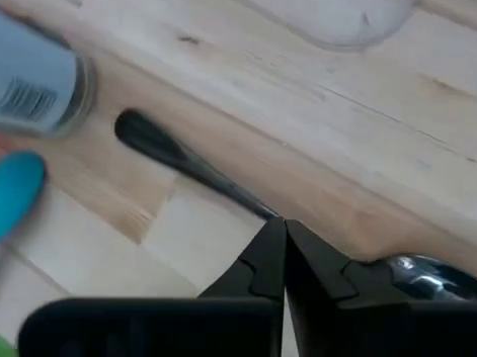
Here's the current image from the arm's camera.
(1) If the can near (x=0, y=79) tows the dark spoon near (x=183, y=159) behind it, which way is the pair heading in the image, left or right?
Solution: left
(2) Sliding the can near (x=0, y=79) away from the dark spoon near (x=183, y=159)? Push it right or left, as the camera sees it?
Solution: left
